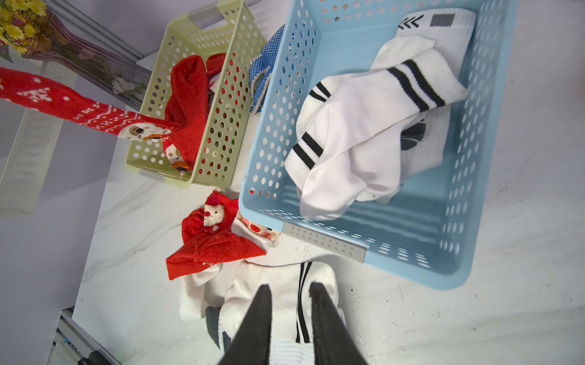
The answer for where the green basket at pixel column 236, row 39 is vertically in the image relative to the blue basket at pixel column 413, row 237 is up.
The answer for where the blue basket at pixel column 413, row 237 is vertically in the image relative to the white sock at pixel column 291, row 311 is up.
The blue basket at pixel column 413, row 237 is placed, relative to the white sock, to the right in this shot.
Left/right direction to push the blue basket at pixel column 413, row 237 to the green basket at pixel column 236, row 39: left.
